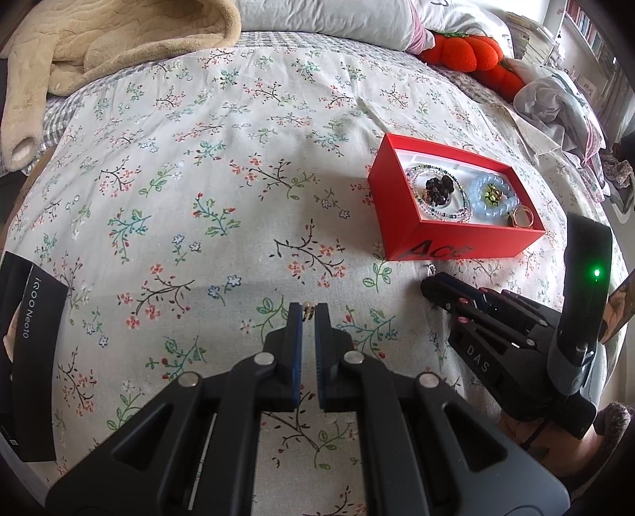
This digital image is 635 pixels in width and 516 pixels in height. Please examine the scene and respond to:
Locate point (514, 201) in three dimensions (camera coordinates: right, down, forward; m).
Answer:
(0.211, -0.050, 0.178)

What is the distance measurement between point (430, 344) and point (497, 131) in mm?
536

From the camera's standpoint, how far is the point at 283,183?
0.21m

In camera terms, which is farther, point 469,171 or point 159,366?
point 469,171

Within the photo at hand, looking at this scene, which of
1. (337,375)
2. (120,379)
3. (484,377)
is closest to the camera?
(337,375)

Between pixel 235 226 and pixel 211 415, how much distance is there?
144 mm

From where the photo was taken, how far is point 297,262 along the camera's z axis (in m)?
0.17

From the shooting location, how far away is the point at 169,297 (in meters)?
0.15

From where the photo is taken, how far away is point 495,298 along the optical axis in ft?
0.49

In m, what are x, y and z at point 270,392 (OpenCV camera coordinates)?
(-0.011, 0.043, 0.064)

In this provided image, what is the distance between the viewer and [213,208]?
190 millimetres

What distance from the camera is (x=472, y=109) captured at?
37.4cm

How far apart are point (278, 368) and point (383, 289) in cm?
12.5

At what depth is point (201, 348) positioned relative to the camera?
0.14 m

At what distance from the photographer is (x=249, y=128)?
254 millimetres

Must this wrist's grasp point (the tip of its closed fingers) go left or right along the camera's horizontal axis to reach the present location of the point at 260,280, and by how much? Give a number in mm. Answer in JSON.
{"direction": "left", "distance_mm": 31}

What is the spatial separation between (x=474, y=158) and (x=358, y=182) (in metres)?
0.13

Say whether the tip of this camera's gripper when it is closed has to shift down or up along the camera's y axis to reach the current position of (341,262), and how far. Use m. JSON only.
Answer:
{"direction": "up", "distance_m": 0.026}

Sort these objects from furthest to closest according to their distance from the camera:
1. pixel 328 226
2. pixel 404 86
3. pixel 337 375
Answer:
pixel 404 86 → pixel 328 226 → pixel 337 375

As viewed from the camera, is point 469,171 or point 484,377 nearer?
point 484,377

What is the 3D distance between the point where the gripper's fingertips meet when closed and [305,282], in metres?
0.04

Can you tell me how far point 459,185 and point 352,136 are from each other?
12.9cm

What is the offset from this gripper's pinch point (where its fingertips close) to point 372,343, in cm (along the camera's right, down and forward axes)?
(4.6, 3.0, 2.6)

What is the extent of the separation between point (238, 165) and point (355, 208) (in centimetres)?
11.6

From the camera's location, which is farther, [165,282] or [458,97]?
[458,97]

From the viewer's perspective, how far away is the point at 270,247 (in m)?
0.17

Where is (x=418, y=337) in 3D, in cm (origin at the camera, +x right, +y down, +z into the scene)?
(8.4, 6.6, 16.2)
